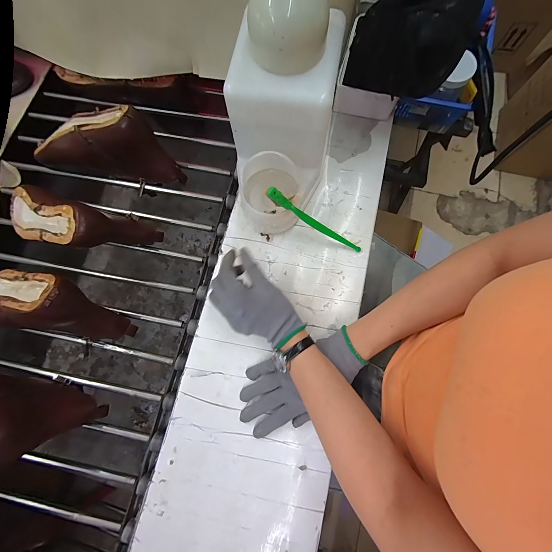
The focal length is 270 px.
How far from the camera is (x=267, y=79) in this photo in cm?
31.7

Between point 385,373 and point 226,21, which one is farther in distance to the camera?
point 226,21

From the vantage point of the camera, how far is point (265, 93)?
1.033ft

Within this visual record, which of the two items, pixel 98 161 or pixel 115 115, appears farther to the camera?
pixel 98 161

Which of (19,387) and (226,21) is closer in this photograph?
(19,387)

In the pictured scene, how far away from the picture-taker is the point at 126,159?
0.467 meters

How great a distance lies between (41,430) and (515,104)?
1863mm

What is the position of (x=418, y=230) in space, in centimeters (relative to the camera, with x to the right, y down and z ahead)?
(52.5, -16.7, 100.2)

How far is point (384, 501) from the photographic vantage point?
24.2cm

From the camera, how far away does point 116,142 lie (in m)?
0.438

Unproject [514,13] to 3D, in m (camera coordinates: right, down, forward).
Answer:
(0.763, -0.839, 0.869)

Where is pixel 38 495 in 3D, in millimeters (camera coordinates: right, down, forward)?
(-353, 326, 405)

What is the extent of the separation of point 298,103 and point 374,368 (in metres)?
0.359

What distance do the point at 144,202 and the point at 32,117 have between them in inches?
9.84

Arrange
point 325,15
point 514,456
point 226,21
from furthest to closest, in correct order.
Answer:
1. point 226,21
2. point 325,15
3. point 514,456

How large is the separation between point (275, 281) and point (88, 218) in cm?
28.6

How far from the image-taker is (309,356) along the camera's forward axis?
32.9cm

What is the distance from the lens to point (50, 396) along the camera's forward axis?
0.399 meters

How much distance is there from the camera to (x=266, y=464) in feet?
1.209

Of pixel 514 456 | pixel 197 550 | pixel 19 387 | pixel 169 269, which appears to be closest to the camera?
pixel 514 456

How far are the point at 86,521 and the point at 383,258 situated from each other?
61.9 cm

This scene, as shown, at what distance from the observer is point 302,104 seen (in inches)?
12.58

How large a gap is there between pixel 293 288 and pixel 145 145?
0.340m
